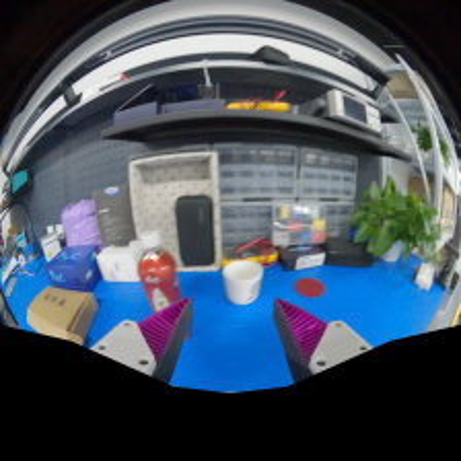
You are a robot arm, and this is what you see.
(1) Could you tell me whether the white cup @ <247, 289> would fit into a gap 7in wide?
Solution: yes
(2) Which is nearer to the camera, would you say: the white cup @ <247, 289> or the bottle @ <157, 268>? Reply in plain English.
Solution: The closer one is the bottle.
